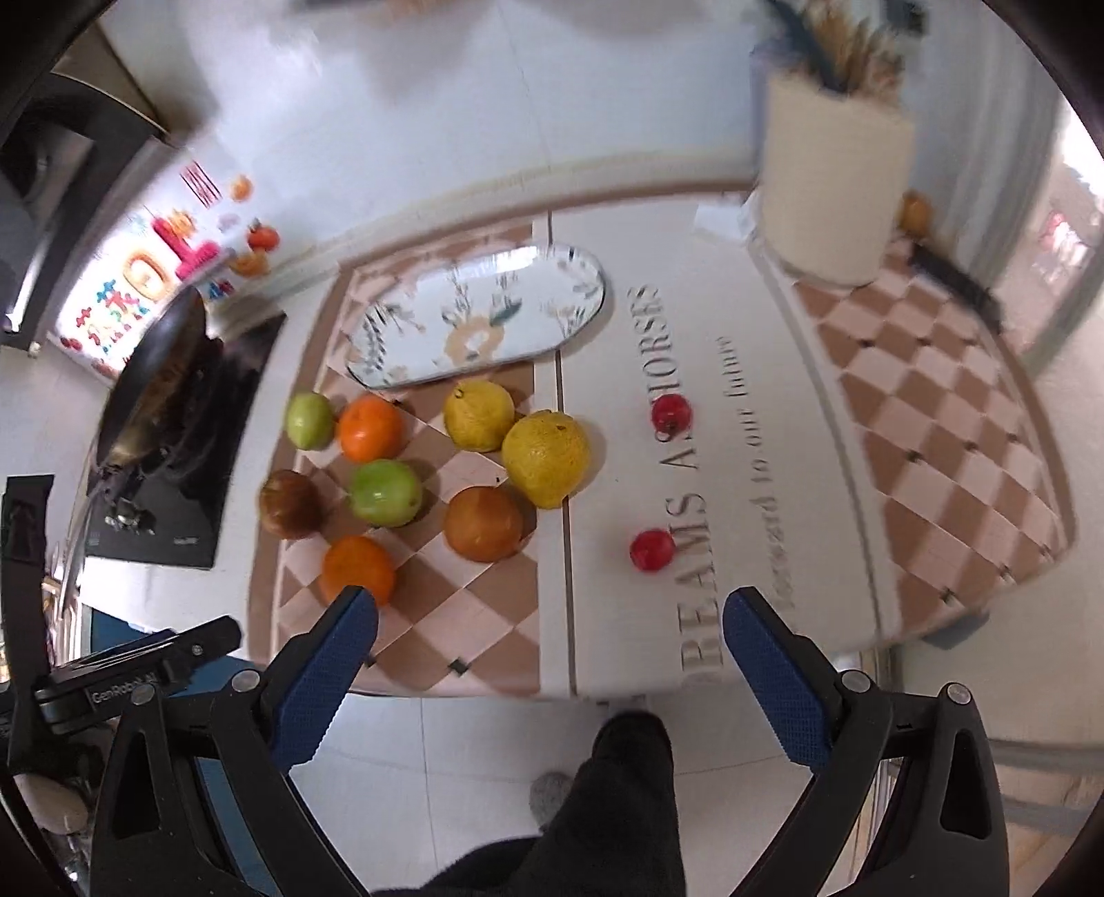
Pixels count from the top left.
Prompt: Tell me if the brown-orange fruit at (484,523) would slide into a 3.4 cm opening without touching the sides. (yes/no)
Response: no

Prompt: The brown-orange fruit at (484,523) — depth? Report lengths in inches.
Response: about 11.0 in

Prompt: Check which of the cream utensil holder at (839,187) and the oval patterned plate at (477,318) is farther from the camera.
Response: the oval patterned plate

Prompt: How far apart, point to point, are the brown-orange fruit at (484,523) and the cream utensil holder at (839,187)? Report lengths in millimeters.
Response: about 412 mm

